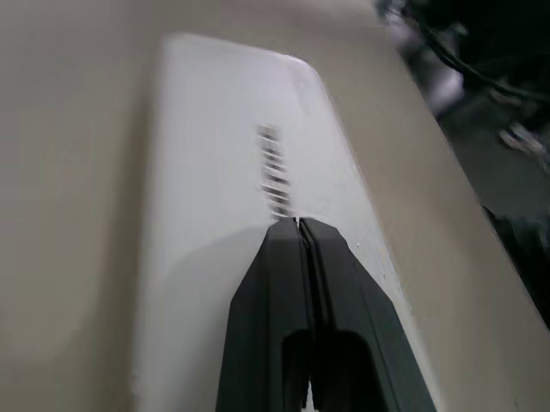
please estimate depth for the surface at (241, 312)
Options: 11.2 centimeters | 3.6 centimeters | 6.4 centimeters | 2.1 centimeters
6.4 centimeters
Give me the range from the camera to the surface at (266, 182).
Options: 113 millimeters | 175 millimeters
113 millimeters
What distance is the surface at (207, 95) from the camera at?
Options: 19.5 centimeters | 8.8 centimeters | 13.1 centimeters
13.1 centimeters
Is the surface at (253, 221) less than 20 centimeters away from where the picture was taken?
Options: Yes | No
Yes
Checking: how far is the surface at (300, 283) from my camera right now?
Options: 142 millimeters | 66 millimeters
66 millimeters
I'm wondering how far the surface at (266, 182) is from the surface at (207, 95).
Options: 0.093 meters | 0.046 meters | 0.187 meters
0.046 meters
